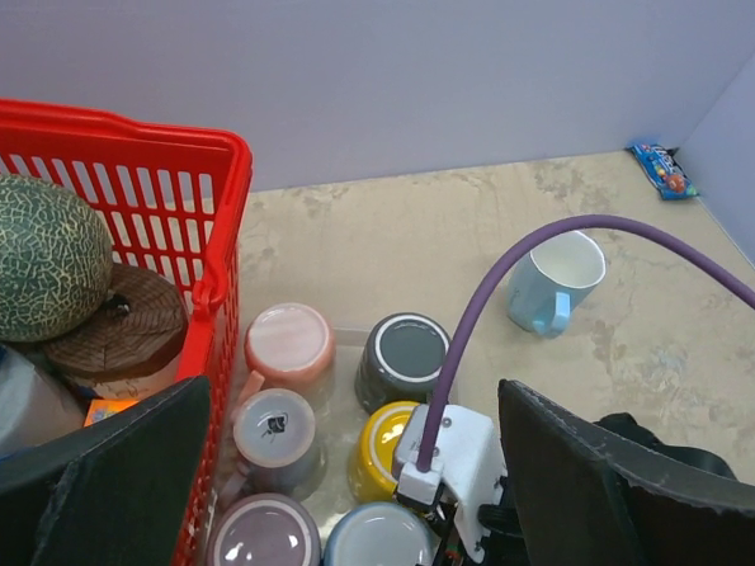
Q: How far the fingers are from the handle near (547, 329) in metres? Leave out the unit.
A: 0.399
Q: Distance the end effector must still advance to draw even with the yellow mug in metres? Leave out the unit.
A: 0.084
